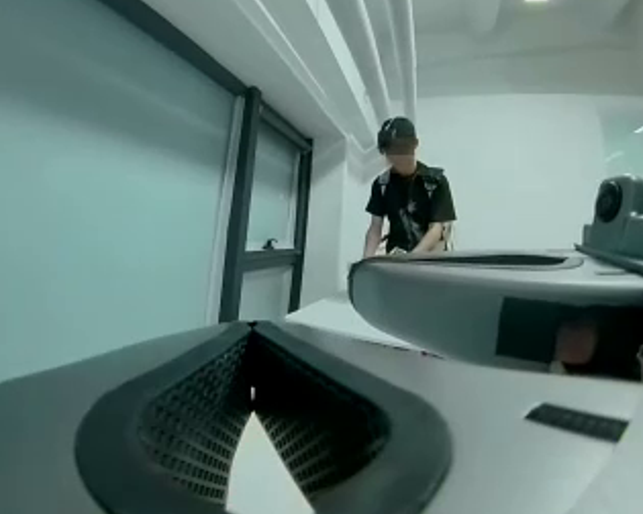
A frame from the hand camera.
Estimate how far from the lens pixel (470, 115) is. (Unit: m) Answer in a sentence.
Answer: Looking through the camera, pixel (470, 115) is about 2.781 m away.
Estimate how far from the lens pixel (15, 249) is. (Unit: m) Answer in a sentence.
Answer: Looking through the camera, pixel (15, 249) is about 0.549 m away.
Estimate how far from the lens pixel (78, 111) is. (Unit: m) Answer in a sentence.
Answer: Looking through the camera, pixel (78, 111) is about 0.622 m away.
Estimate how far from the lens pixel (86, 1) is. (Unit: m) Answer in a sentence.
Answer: Looking through the camera, pixel (86, 1) is about 0.518 m away.
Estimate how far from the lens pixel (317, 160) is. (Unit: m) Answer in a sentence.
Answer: Looking through the camera, pixel (317, 160) is about 2.216 m away.
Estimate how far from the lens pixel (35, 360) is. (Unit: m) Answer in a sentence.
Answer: Looking through the camera, pixel (35, 360) is about 0.645 m away.
